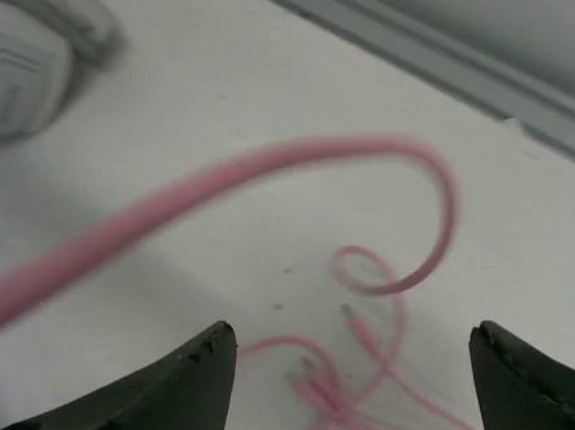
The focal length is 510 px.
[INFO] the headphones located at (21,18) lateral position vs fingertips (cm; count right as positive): -23.9
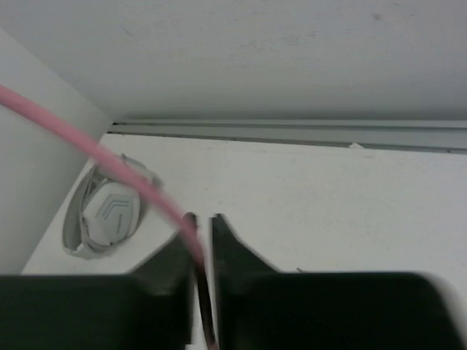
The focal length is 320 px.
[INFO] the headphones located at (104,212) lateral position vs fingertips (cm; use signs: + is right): -16.6
